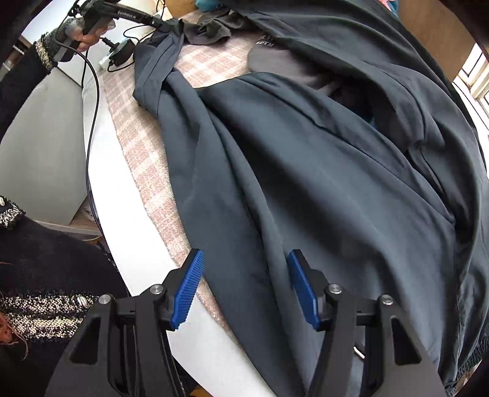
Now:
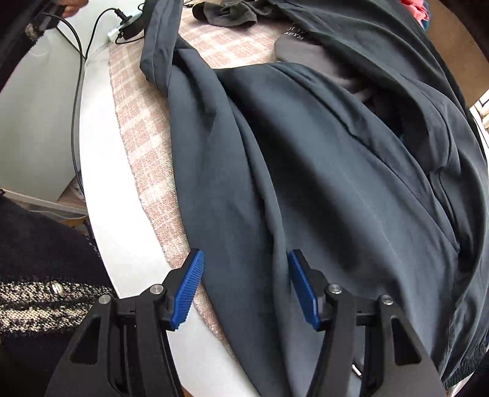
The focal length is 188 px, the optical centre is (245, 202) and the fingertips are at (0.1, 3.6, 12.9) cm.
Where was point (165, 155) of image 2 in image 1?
[163, 168]
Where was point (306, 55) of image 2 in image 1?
[273, 61]
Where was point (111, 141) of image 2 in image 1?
[114, 161]
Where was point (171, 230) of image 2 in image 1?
[173, 230]
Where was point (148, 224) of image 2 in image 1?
[153, 228]
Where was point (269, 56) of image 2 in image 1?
[244, 67]
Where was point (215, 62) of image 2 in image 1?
[198, 80]
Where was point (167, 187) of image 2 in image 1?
[166, 195]
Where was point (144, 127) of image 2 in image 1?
[143, 146]
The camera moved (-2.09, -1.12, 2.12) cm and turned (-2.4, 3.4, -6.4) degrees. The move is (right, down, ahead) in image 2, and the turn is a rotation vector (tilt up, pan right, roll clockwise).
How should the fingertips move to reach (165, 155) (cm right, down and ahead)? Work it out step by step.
Match in image 1: (163, 168)
Lens distortion: small
With the camera's turn undone = (163, 168) rotated by (2.4, -3.4, 6.4) degrees = (153, 149)
Shift in x = 153 - 165 = -12 px
Pixels from centre = 153 - 245 = -92 px
Depth = (focal length × move right - pixels from centre × move ahead) / shift = (188 × (-2.09) - (-92) × 2.12) / (-12) = (-392.92 - (-195.04)) / (-12) = -197.88 / (-12) = 16.5 cm
Right of the camera ≈ -7.6 cm
Down from the camera ≈ -4.5 cm
Offset = (right, down, depth) - fingertips = (-7.6, -4.5, 16.5) - (0.1, 3.6, 12.9) = (-7.7, -8.1, 3.6) cm
Between the fingers? no
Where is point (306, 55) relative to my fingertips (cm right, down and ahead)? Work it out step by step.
Match in image 1: (273, 61)
Lens distortion: too large to triangulate
Depth by eye ≈ 13.4 cm
Right of the camera ≈ 5.9 cm
Down from the camera ≈ -14.4 cm
Offset = (right, down, depth) - fingertips = (5.9, -14.4, 13.4) - (0.1, 3.6, 12.9) = (5.8, -18.0, 0.5) cm
Between the fingers? no
